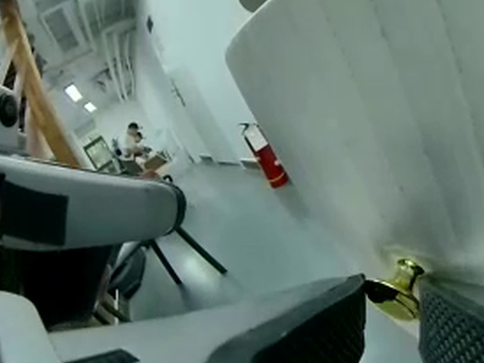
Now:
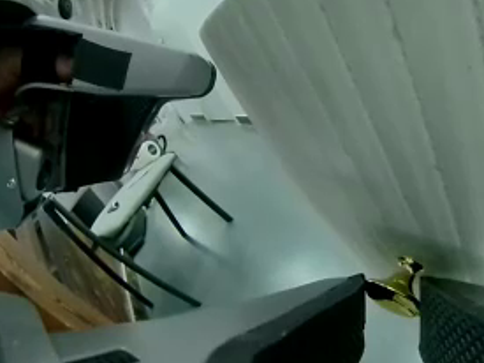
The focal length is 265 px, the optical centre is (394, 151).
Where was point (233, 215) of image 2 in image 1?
[227, 268]
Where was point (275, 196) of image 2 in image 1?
[271, 248]
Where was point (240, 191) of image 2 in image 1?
[238, 239]
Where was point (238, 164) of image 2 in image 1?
[239, 210]
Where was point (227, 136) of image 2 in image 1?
[232, 179]
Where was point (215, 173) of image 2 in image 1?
[216, 218]
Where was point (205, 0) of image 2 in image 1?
[210, 46]
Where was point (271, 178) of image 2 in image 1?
[270, 228]
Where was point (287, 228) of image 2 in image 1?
[280, 284]
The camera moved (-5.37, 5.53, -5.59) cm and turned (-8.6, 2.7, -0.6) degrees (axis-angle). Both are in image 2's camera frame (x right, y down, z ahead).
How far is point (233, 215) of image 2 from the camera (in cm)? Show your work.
Same point in image 1: (227, 268)
Lens distortion: too large to triangulate
Estimated depth: about 121.1 cm
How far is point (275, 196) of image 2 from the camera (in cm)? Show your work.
Same point in image 1: (271, 248)
Lens distortion: too large to triangulate
Estimated depth: about 125.6 cm
